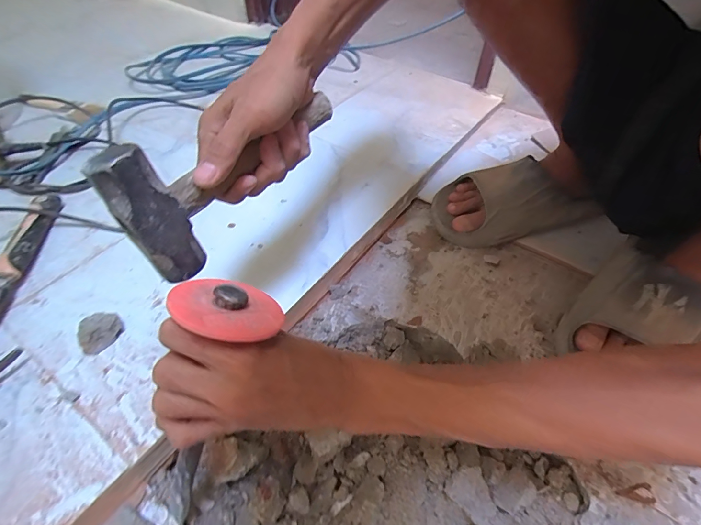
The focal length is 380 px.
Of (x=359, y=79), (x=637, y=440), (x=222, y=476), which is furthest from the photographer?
(x=359, y=79)

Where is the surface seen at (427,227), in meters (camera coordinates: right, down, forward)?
(0.117, -0.054, 0.580)

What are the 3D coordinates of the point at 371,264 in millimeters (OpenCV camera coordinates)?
(30, 3, 531)

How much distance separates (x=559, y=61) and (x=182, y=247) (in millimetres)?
393

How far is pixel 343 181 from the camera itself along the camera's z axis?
0.597 meters

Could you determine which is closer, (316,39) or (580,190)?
(316,39)

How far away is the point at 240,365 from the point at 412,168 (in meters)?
0.471

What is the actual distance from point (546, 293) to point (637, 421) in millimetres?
306

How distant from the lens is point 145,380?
14.75 inches

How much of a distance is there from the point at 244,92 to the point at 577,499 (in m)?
0.466

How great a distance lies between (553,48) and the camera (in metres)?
0.364

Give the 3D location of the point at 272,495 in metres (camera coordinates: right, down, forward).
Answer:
(-0.071, 0.211, 0.344)

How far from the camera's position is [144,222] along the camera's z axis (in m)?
0.259

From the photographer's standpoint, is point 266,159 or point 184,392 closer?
point 184,392

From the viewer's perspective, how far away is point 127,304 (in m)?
0.431

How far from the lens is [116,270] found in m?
0.463

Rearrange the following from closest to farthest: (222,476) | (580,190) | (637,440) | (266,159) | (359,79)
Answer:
1. (637,440)
2. (266,159)
3. (222,476)
4. (580,190)
5. (359,79)

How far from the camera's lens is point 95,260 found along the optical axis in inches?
18.69

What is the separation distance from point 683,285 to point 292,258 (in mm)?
431

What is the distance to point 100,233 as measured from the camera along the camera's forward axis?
50.0 cm

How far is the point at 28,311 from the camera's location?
1.381 ft

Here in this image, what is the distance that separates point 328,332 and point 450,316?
0.154 metres

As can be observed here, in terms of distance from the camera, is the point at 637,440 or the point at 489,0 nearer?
the point at 637,440
